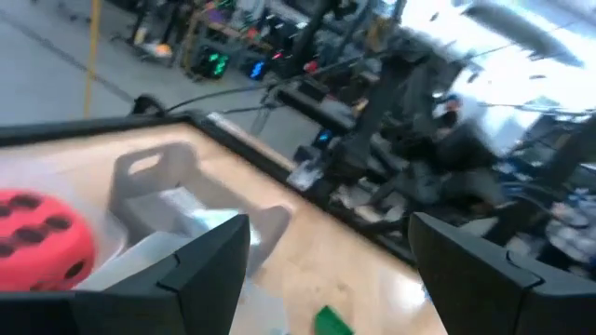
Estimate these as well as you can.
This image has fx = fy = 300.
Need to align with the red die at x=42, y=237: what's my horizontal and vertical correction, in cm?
18.6 centimetres left, 5.6 centimetres down
